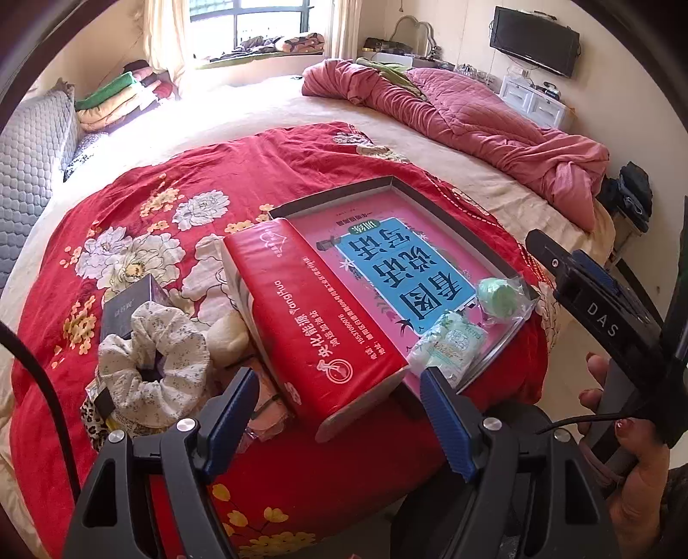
1. Say whether the scrunchie at x=150, y=374 is located less than 8.4 cm from the camera that shot this.
Options: Yes | No
No
2. What is the distance between the camera and the green ball at x=499, y=296?
Options: 48 cm | 25 cm | 94 cm | 13 cm
25 cm
3. What's the as-the-crow-flies distance from the scrunchie at x=150, y=374 to the tissue pack at x=447, y=346?
Options: 26 cm | 50 cm
26 cm
4. From the camera, how far is the red blanket at x=180, y=171?
Options: 83 cm | 44 cm
44 cm
5. Is the red box at x=313, y=326 or the tissue pack at x=447, y=346 the nearer one?
Options: the tissue pack | the red box
the red box
6. Depth order question: does point x=222, y=91 come after point x=354, y=290 going away from the camera?
Options: Yes | No
Yes
7. Could you estimate how far the dark box at x=128, y=308 is from the camera?
Options: 19 cm | 5 cm | 10 cm
19 cm
8. How far does the red box at x=313, y=326 sit from the green ball at x=499, y=296?
Options: 21 cm | 6 cm | 11 cm
21 cm
